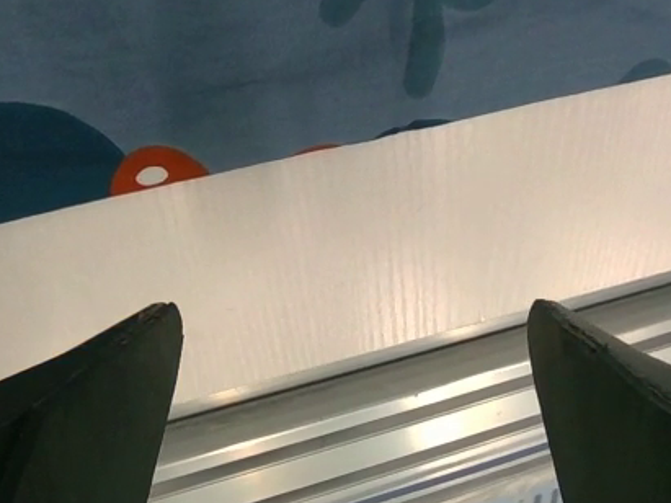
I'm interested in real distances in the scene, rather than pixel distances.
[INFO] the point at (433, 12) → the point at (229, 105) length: 2.6 inches.
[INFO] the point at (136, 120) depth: 7.1 inches.
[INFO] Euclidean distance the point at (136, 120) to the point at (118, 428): 3.8 inches.
